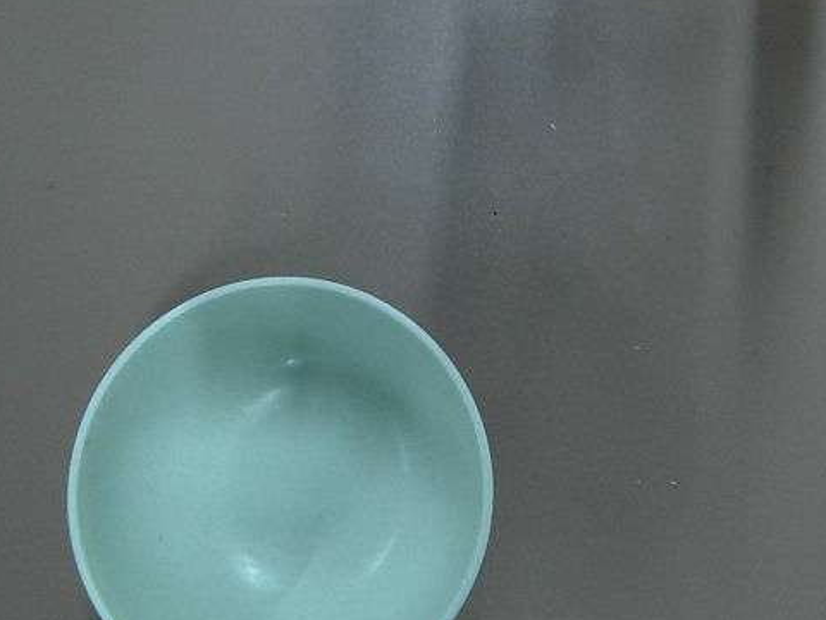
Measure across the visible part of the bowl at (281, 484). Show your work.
Physical span ~ 13.4 cm
Opposite edges: (67, 496), (491, 496)
Span in the image = 491 - 67 = 424 px
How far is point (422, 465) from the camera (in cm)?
29.2
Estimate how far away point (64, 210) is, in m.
0.328
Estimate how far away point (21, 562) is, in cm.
30.5
